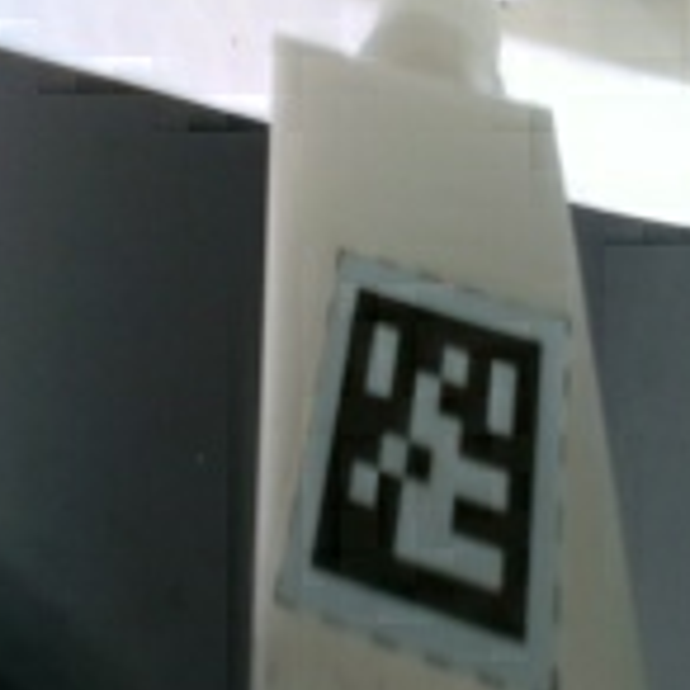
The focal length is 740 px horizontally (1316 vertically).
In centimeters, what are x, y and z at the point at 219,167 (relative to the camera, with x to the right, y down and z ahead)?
(-3.3, -2.6, 20.0)

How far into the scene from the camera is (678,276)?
0.203m

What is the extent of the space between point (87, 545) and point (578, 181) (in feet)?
0.646

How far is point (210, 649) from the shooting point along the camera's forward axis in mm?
302

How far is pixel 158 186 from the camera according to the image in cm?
20.4

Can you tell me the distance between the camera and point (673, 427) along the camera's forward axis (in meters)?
0.228

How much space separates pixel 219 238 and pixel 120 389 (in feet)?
0.173

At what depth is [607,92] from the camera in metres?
0.146

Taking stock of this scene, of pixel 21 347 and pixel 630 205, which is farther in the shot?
pixel 21 347

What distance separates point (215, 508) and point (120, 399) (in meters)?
0.040

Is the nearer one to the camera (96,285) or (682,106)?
(682,106)

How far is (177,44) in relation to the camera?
0.148 metres

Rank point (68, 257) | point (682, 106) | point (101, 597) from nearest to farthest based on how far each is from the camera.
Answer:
point (682, 106), point (68, 257), point (101, 597)

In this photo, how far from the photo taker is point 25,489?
265mm

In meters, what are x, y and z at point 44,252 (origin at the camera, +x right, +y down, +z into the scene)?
(-0.085, -0.015, 0.218)

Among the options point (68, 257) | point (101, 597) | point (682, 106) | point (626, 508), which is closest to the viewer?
point (682, 106)

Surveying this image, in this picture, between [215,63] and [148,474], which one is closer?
[215,63]

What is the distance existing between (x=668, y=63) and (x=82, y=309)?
6.46 inches

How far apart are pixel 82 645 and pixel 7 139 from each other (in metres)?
0.145

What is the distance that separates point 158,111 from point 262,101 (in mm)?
52

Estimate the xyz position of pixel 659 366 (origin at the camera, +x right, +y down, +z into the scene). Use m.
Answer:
(0.093, 0.004, 0.218)

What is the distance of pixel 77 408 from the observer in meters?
0.245

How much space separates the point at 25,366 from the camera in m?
0.238
